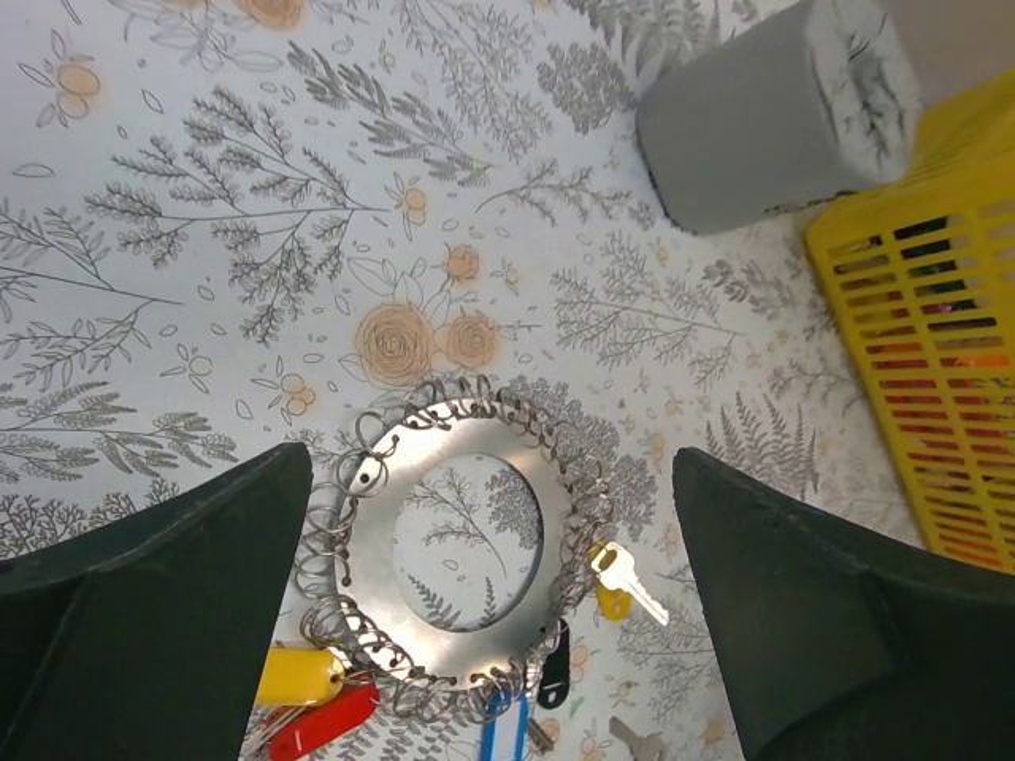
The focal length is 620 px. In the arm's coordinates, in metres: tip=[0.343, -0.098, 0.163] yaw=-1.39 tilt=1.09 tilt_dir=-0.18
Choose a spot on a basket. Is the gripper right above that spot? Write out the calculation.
Basket: pixel (914, 254)
Spot straight below the gripper: (306, 455)
Gap right in the image ≈ 0.370 m
Gap up in the image ≈ 0.135 m
Image right, in the arm's axes = (cos(yaw), sin(yaw)) = (cos(-1.39), sin(-1.39)) = (0.180, -0.984)
Image up, in the arm's axes = (-sin(yaw), cos(yaw)) = (0.984, 0.180)
Move = gap right × image right + gap up × image up = 0.370 × (0.180, -0.984) + 0.135 × (0.984, 0.180) = (0.199, -0.340) m
Goal = tip + move = (0.343, -0.098) + (0.199, -0.340) = (0.542, -0.438) m
Distance to move = √(0.199² + (-0.340)²) = 0.394 m
Lined up (within 0.02 m)? 0.394 ≥ 0.02, so no
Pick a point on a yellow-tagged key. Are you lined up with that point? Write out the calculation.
Yellow-tagged key: pixel (297, 677)
Spot straight below the gripper: (306, 455)
Gap right in the image ≈ -0.002 m
Gap up in the image ≈ -0.090 m
Image right, in the arm's axes = (cos(yaw), sin(yaw)) = (cos(-1.39), sin(-1.39)) = (0.180, -0.984)
Image up, in the arm's axes = (-sin(yaw), cos(yaw)) = (0.984, 0.180)
Move = gap right × image right + gap up × image up = -0.002 × (0.180, -0.984) + (-0.090) × (0.984, 0.180) = (-0.089, -0.014) m
Goal = tip + move = (0.343, -0.098) + (-0.089, -0.014) = (0.254, -0.112) m
Distance to move = √((-0.089)² + (-0.014)²) = 0.090 m
Lined up (within 0.02 m)? 0.090 ≥ 0.02, so no
